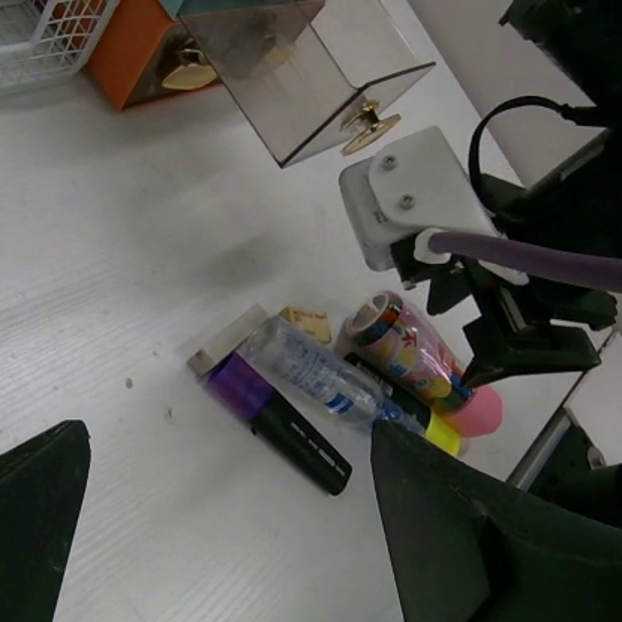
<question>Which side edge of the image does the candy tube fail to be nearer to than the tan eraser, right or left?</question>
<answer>Left.</answer>
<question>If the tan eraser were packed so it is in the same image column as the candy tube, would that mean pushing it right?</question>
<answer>Yes.</answer>
